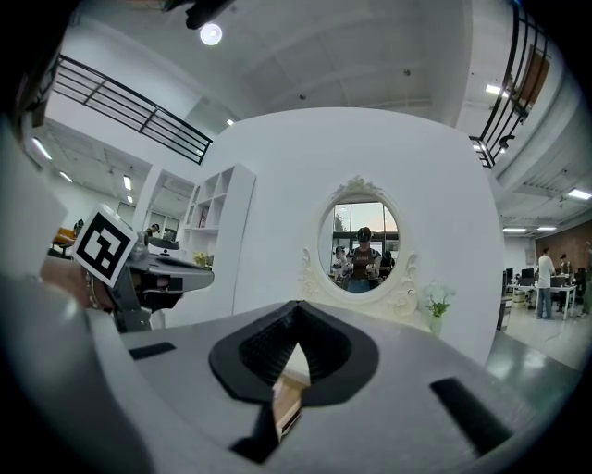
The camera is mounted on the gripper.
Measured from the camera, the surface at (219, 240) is 107.3 cm away.
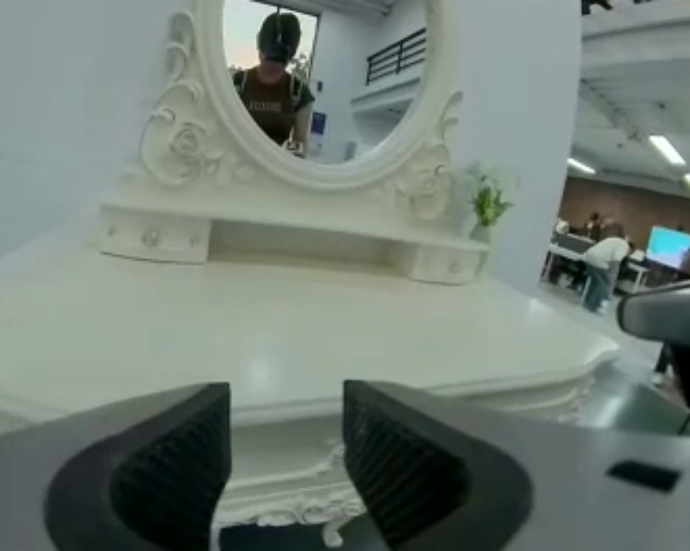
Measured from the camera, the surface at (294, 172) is 56.6 cm away.
